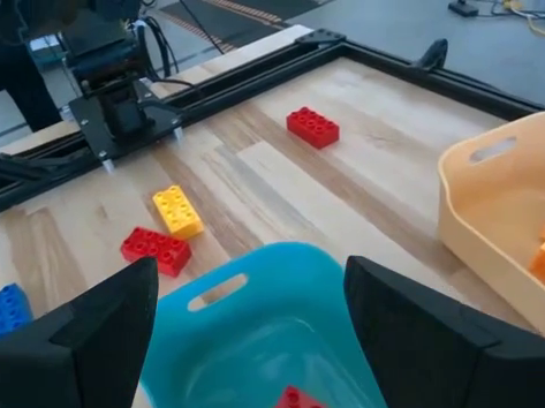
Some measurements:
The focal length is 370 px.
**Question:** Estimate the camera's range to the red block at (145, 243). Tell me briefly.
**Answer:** It's about 36.5 centimetres away.

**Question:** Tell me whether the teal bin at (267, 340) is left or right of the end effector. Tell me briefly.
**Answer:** Right, judging by the image.

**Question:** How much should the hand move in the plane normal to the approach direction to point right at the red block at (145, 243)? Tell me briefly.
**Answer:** It's 8.2 centimetres to the left and 10.5 centimetres down.

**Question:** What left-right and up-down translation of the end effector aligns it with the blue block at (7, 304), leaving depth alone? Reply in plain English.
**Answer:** 20.4 centimetres to the left and 14.6 centimetres down to line up with the blue block at (7, 304).

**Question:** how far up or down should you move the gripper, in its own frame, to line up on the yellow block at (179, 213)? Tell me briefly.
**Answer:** You'd move 8.5 centimetres down.

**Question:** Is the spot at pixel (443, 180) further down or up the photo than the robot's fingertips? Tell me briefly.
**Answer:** The spot at pixel (443, 180) is further up in the photo.

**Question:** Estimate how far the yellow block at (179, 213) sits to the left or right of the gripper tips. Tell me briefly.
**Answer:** 5.1 centimetres to the left, roughly.

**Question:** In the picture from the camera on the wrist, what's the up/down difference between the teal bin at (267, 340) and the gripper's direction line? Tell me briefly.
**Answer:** Shift 14.0 centimetres down to line up.

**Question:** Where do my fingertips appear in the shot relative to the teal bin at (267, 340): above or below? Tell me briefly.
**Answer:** In the shot, the fingertips are above the teal bin at (267, 340).

